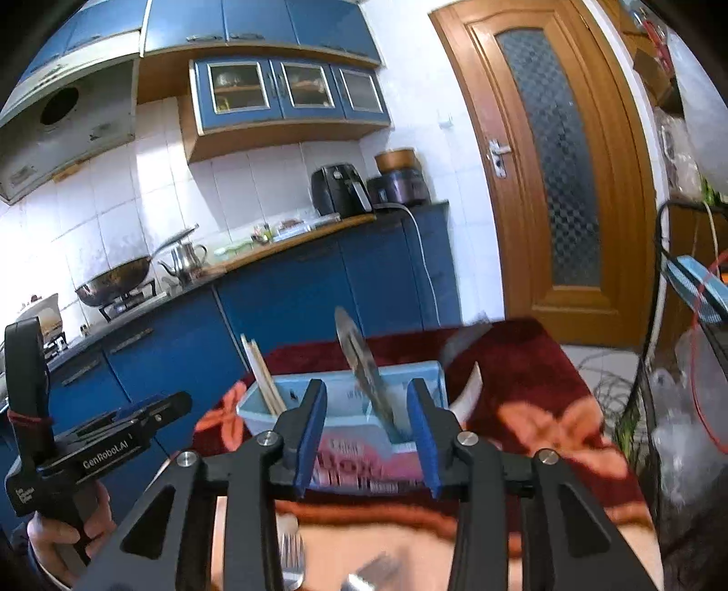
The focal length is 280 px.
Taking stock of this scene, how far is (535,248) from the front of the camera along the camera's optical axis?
1.103 metres

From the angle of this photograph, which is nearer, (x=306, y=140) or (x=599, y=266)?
(x=599, y=266)

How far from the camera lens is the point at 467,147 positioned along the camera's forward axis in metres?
1.158

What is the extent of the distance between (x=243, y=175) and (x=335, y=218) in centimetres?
56.6

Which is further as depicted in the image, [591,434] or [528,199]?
[528,199]

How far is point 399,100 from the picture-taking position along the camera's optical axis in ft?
4.084

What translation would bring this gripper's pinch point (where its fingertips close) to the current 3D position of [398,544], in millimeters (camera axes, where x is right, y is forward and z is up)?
(27, 44, -154)

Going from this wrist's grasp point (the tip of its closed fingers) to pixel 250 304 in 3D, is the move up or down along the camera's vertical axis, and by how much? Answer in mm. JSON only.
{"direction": "up", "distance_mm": 70}

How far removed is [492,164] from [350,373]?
124.5 cm

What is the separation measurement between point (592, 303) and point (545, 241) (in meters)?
0.380

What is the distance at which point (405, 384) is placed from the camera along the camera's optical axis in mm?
246

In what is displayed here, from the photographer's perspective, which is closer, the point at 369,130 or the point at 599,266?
the point at 599,266

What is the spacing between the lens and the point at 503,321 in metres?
0.468

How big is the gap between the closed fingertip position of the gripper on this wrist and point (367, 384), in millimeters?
114

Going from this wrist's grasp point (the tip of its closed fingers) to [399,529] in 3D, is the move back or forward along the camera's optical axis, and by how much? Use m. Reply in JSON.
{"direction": "forward", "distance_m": 0.059}

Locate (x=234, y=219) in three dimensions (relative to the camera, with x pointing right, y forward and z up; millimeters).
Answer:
(-610, 1150, 448)

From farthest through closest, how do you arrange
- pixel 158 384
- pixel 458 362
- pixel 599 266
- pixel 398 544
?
pixel 599 266
pixel 158 384
pixel 458 362
pixel 398 544

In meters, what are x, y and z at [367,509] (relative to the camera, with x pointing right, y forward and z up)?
(0.003, 0.215, -0.181)

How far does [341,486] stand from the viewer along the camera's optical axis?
0.774 ft

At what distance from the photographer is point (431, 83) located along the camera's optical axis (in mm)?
1074

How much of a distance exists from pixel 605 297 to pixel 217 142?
184.5cm

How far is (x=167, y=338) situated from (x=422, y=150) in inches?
58.47

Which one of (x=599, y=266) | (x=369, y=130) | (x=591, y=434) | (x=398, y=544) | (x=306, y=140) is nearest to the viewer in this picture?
(x=398, y=544)

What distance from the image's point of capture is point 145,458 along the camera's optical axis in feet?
1.807

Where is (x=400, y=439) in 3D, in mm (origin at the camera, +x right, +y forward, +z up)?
(35, 261, -125)

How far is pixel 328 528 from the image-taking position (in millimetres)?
201

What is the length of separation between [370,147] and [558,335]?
61.32 inches
